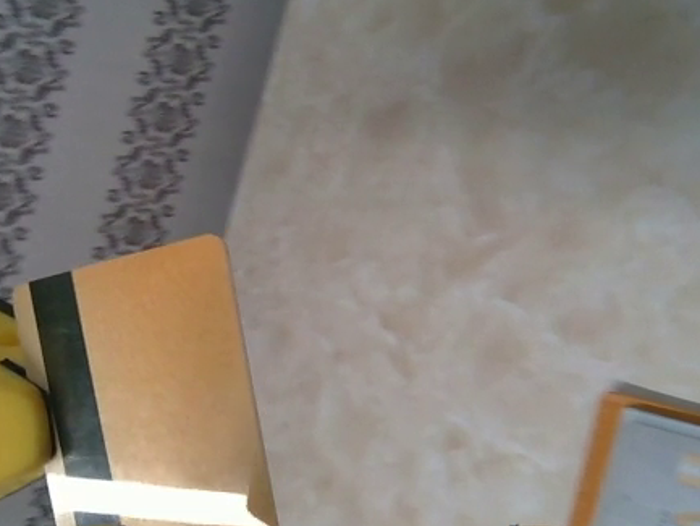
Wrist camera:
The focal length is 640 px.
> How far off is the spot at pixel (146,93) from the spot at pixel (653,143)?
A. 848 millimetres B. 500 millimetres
B
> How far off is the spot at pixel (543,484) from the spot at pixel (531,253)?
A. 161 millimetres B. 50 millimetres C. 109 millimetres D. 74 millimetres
C
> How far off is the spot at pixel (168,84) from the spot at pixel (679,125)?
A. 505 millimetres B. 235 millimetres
A
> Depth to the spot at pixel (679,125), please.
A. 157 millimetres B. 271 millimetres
B
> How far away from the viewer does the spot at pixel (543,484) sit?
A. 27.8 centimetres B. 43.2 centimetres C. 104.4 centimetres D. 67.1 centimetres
A
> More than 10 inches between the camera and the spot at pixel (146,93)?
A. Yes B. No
A
